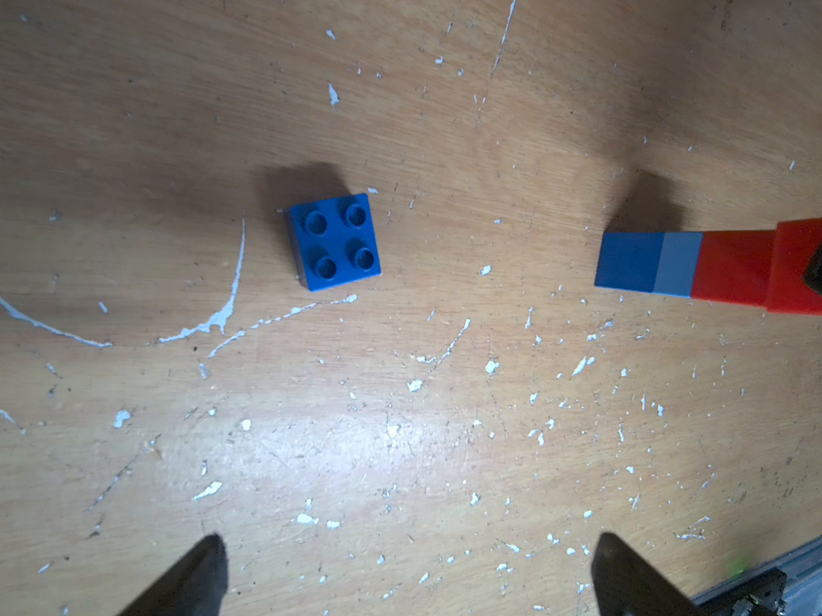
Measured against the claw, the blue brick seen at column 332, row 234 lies left.
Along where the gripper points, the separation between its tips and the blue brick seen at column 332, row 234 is 4 in.
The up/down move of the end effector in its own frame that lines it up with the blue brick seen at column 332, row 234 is 2 in up.
